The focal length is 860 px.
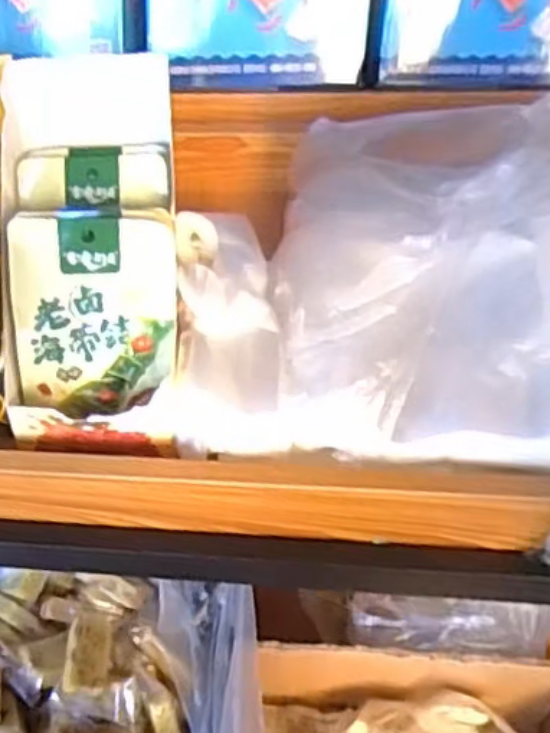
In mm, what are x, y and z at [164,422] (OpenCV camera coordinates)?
(-63, 32, 486)

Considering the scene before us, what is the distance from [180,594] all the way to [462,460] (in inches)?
12.22

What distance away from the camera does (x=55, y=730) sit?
648mm

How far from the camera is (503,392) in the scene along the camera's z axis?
1.677 ft

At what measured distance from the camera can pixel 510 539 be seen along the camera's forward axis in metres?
0.492

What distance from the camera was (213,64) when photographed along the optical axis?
70.3 cm

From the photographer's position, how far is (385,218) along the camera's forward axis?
536mm

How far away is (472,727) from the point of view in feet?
2.456

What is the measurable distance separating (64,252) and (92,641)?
363mm

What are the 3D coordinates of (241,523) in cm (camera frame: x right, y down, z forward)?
(-2.0, 9.4, 50.8)

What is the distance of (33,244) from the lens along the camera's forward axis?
470 millimetres

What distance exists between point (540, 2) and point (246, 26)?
21.0 centimetres

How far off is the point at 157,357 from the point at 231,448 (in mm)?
68

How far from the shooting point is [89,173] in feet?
1.753

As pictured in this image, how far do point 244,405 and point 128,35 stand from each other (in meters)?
0.372

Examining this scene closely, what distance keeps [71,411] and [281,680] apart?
0.330 m

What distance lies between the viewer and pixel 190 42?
27.41 inches

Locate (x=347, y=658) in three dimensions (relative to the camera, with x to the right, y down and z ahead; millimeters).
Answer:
(61, 245, 713)
